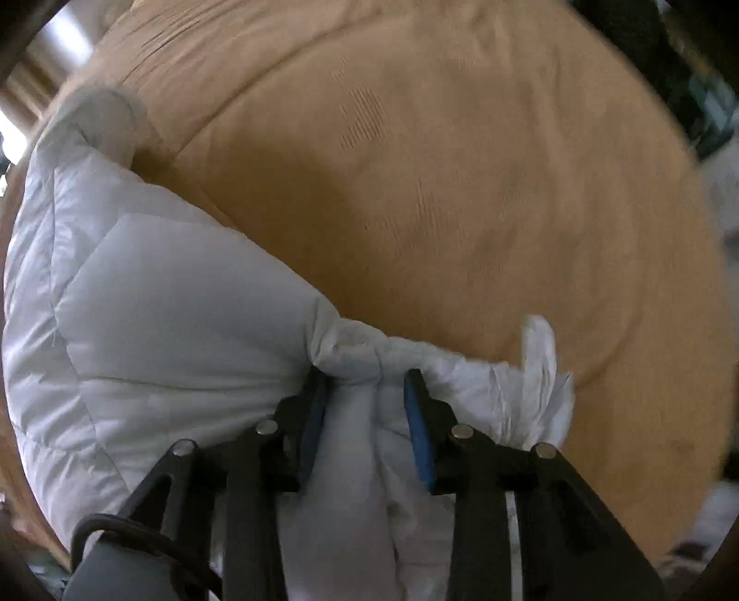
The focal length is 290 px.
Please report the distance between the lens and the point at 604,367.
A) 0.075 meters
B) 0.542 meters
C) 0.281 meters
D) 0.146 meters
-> D)
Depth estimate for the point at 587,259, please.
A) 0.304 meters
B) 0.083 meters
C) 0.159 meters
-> C)
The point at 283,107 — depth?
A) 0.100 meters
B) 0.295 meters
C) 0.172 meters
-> C)
